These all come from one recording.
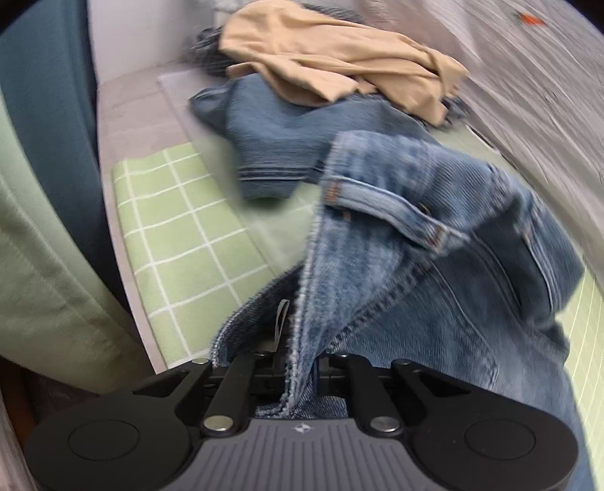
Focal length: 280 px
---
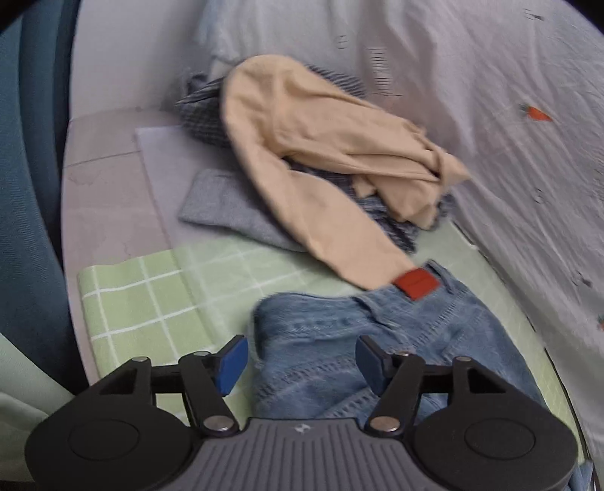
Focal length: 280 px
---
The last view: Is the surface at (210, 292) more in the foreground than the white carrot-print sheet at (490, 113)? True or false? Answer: True.
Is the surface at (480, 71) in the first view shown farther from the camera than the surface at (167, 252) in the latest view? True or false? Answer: True.
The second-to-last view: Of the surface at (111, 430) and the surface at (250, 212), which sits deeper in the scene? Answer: The surface at (250, 212).
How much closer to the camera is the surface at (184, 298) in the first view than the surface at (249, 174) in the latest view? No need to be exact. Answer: 0.11m.
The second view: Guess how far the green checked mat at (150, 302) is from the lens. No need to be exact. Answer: 0.21m.
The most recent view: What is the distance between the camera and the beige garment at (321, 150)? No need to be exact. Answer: 0.33m.
